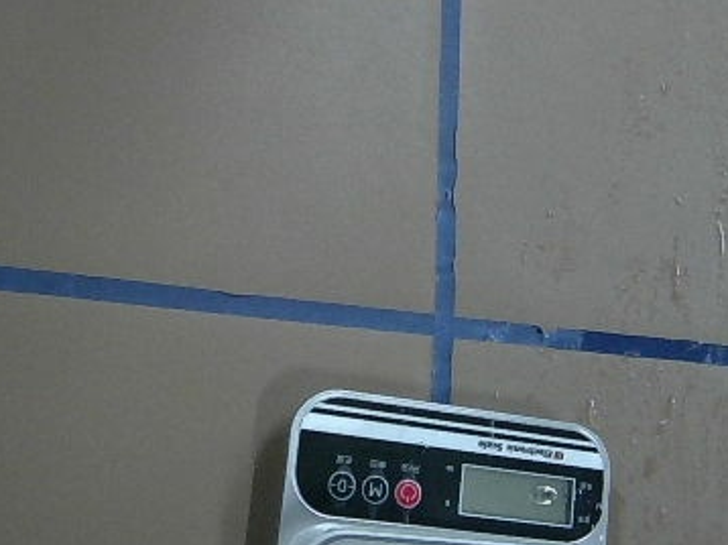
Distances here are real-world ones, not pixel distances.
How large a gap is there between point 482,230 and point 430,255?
0.030 meters

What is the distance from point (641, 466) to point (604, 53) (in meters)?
0.203

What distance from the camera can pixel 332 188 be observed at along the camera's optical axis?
42.3 centimetres

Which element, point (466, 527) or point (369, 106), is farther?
point (369, 106)

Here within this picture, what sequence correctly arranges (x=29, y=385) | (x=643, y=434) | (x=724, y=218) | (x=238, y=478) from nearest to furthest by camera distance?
(x=29, y=385) < (x=238, y=478) < (x=643, y=434) < (x=724, y=218)

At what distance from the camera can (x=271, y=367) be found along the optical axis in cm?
39.9

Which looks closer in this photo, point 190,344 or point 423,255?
point 190,344

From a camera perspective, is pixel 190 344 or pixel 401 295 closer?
pixel 190 344

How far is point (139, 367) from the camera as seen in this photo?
1.245 ft

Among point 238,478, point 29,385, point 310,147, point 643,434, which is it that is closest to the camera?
point 29,385

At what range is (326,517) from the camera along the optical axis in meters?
0.379

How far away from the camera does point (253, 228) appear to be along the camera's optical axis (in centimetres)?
40.7

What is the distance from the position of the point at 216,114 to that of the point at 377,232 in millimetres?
88

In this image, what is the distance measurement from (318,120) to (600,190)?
14.5 centimetres

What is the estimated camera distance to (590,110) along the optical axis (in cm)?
47.9

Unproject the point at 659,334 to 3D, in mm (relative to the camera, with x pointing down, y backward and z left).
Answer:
(30, -471, -143)

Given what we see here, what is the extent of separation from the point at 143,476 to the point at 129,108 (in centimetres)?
15.4

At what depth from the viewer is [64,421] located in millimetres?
365

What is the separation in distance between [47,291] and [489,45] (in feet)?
0.779

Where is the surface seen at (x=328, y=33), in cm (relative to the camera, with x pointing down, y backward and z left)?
(-10.8, -43.5, 1.7)

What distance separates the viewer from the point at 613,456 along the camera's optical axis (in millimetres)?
451

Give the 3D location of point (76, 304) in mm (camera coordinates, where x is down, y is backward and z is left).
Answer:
(13, -375, 116)

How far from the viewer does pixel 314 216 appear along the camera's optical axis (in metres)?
0.418
